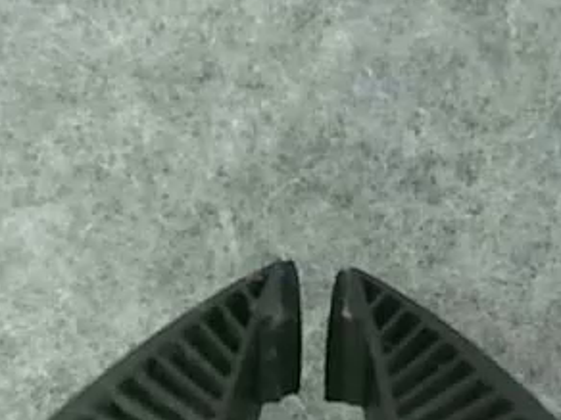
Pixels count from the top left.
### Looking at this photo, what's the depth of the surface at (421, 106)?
14.1cm

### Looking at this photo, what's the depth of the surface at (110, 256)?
14.4cm

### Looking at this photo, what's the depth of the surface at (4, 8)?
14.9cm

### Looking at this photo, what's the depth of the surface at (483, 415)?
9.8cm

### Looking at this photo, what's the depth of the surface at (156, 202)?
14.4cm

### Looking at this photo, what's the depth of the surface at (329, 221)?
14.1cm

